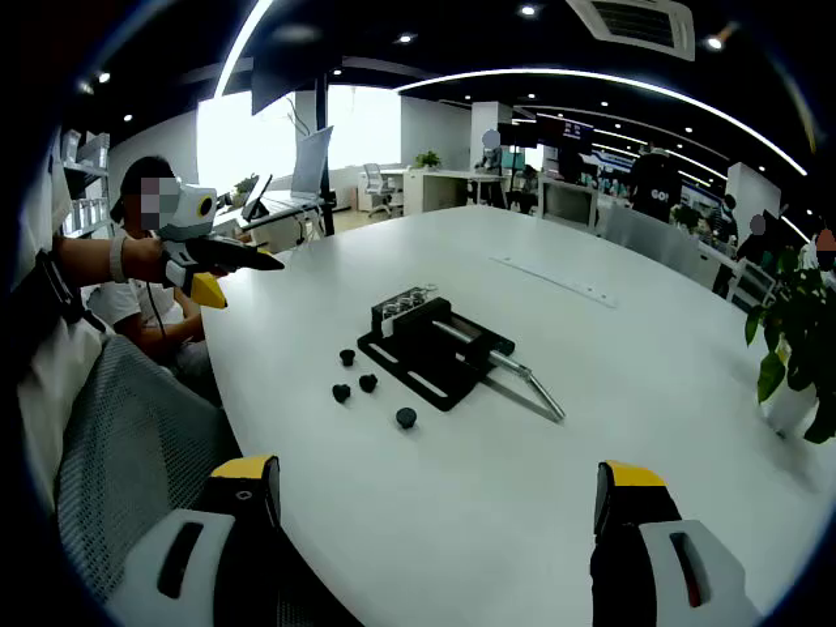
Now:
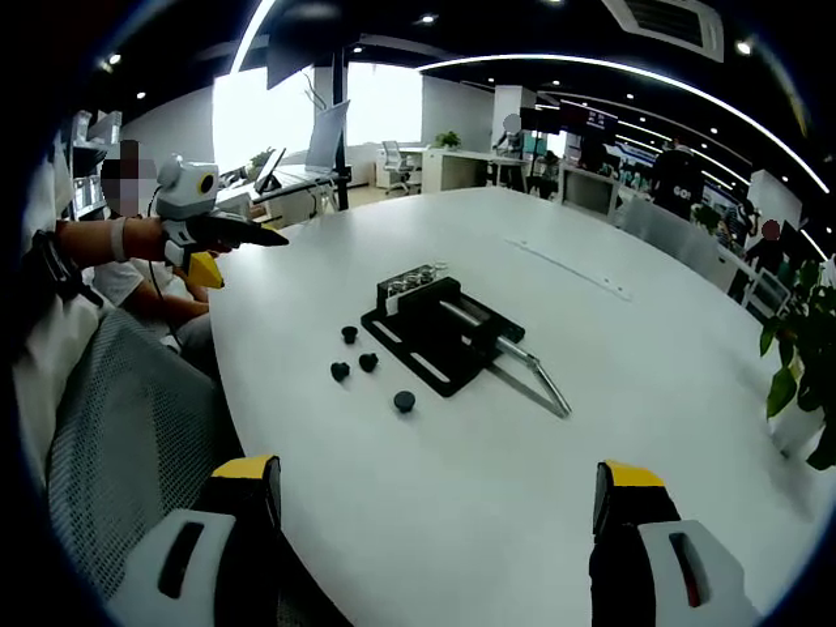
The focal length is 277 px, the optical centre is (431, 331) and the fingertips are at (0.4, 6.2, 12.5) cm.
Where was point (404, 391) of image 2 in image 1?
[406, 408]
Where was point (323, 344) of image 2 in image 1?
[322, 367]
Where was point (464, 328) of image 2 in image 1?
[457, 345]
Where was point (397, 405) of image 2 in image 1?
[400, 421]
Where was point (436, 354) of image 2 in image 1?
[432, 371]
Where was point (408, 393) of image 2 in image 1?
[409, 410]
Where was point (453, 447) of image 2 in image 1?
[455, 457]
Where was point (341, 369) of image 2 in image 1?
[342, 390]
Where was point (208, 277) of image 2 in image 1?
[211, 297]
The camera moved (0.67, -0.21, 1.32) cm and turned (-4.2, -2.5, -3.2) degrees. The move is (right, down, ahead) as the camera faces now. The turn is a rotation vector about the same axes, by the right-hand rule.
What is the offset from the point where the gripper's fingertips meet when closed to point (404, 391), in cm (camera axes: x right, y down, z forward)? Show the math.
Match in image 1: (406, 408)
Lens distortion: too large to triangulate
Depth by eye ≈ 24.3 cm
Right of the camera = (x - centre x) × depth / focal length = (404 - 431) × 24.3 / 277 = -2.4 cm
Down from the camera = (y - centre y) × depth / focal length = (391 - 331) × 24.3 / 277 = 5.3 cm
Offset = (right, down, depth) - fingertips = (-2.4, 5.3, 24.3) - (0.4, 6.2, 12.5) = (-2.8, -0.9, 11.8) cm
Would closing now pinch that exact spot? no
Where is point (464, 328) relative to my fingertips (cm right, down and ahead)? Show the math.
Match in image 1: (457, 345)
Lens distortion: small
Corrected for the turn = (457, 345) rotated by (4.2, 2.5, 3.2) degrees = (469, 326)
Parallax in x = 469 - 464 = 5 px, too small to triangulate
Depth by eye ≈ 28.4 cm
Right of the camera = (x - centre x) × depth / focal length = (464 - 431) × 28.4 / 277 = 3.4 cm
Down from the camera = (y - centre y) × depth / focal length = (328 - 331) × 28.4 / 277 = -0.3 cm
Offset = (right, down, depth) - fingertips = (3.4, -0.3, 28.4) - (0.4, 6.2, 12.5) = (3.0, -6.5, 15.9) cm
Would closing now pinch that exact spot? no
